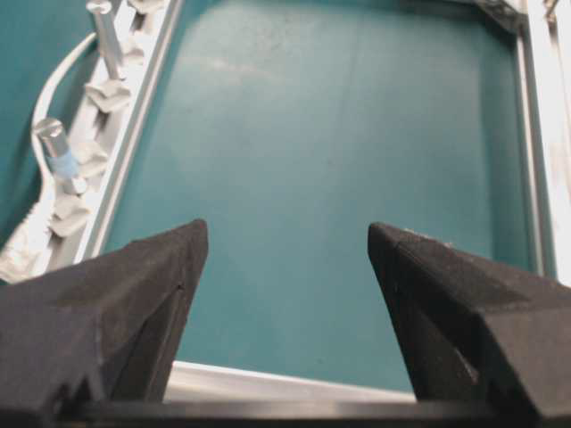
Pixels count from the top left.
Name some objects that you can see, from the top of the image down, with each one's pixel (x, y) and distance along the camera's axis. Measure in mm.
1. silver metal cylinder: [110, 49], 316 mm
2. silver aluminum frame: [543, 52], 381 mm
3. silver metal cylinder: [51, 131], 255 mm
4. white cable: [32, 236], 282 mm

